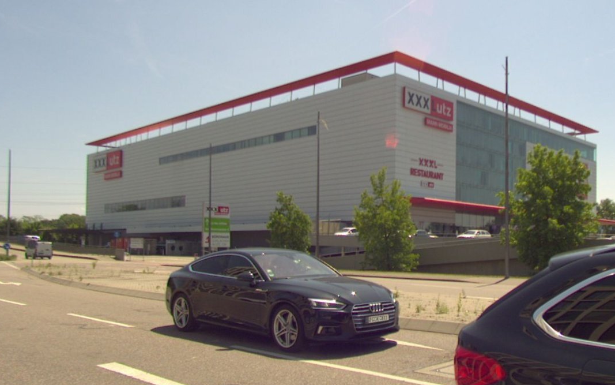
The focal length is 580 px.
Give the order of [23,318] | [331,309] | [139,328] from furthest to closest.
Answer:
[23,318] > [139,328] > [331,309]

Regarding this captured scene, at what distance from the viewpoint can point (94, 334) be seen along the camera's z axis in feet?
32.2

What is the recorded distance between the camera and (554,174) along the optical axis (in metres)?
34.0

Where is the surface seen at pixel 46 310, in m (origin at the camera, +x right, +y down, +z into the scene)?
(-6.05, 2.69, 13.94)

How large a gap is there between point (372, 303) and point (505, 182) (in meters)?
24.3

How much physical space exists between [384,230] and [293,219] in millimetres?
11015

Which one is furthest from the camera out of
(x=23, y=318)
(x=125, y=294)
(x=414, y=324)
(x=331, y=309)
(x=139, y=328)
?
(x=125, y=294)

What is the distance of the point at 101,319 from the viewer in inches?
468

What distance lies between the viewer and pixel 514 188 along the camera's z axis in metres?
33.9

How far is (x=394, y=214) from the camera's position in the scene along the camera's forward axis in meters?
41.4

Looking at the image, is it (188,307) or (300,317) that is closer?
(300,317)

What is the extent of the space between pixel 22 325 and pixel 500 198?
29.7 m

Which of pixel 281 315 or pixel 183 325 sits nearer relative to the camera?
pixel 281 315

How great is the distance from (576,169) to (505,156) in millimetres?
5536

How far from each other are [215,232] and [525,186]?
33205mm

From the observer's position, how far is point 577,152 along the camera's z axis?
106ft

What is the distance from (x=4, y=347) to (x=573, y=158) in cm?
3117

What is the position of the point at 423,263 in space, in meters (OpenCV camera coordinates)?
(8.95, 5.25, 43.28)

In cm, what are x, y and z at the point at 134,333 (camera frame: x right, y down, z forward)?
(-287, 231, 984)

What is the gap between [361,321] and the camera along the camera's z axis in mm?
7426

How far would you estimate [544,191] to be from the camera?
31.2 meters

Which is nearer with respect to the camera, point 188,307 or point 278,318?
point 278,318

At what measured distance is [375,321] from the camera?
7511mm
